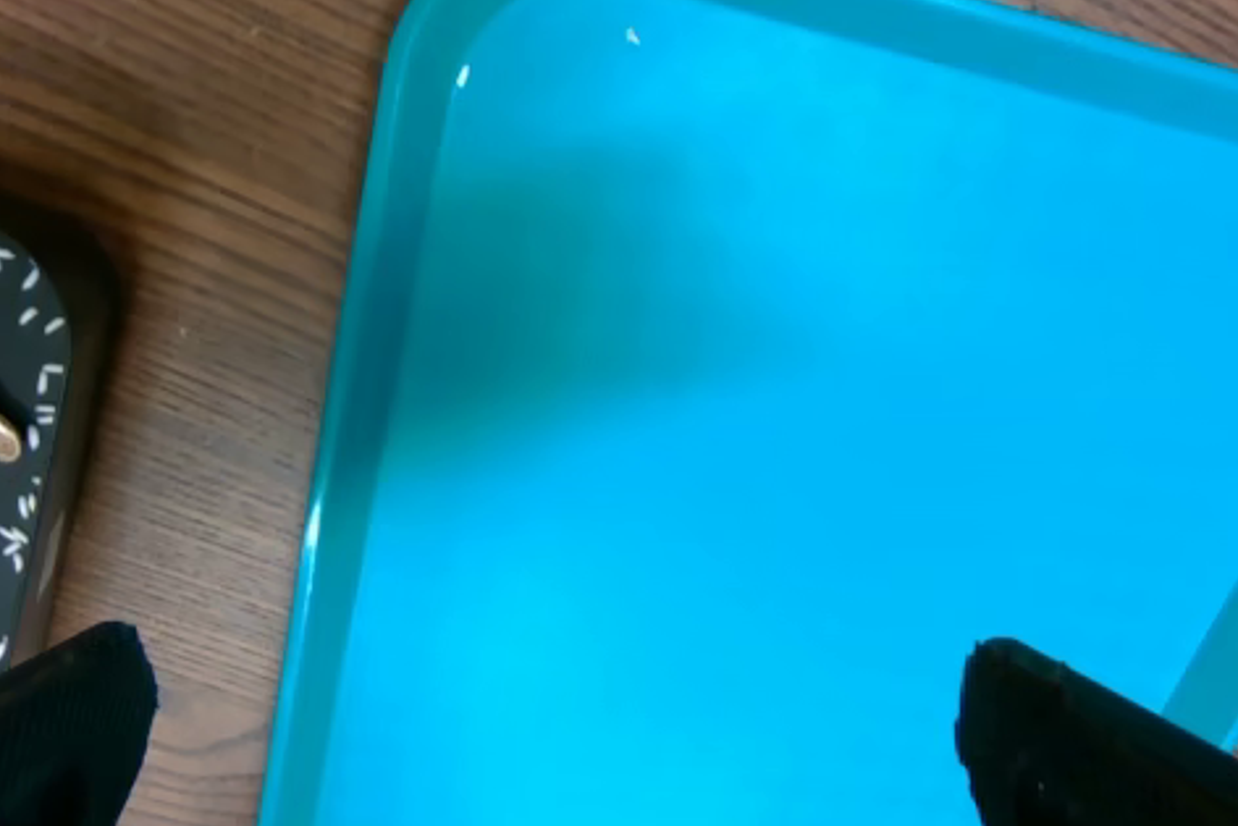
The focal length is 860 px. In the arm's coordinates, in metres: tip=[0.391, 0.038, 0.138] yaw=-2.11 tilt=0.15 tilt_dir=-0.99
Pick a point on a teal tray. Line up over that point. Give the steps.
Teal tray: pixel (866, 350)
Where the gripper would land: (521, 329)
Offset right in the picture ≈ 0.096 m
Offset up in the picture ≈ -0.007 m
Picture right, in the arm's axes = (cos(yaw), sin(yaw)) = (cos(-2.11), sin(-2.11)) = (-0.513, -0.858)
Picture up, in the arm's axes = (-sin(yaw), cos(yaw)) = (0.858, -0.513)
Move = offset right * picture right + offset up * picture up = 0.096 * (-0.513, -0.858) + (-0.007) * (0.858, -0.513) = (-0.055, -0.079) m
Target = tip + move = (0.391, 0.038) + (-0.055, -0.079) = (0.336, -0.041) m
Distance to move = sqrt((-0.055)^2 + (-0.079)^2) = 0.096 m
Lined up to begin with (within 0.02 m)? 0.096 >= 0.02, so no
